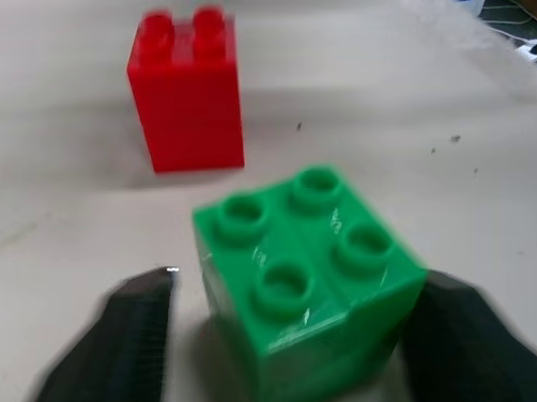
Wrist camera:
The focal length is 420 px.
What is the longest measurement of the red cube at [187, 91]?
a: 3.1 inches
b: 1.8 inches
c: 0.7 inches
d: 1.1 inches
b
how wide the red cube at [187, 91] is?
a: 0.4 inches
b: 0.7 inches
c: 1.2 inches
c
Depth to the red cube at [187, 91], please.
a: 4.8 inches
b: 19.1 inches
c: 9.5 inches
a
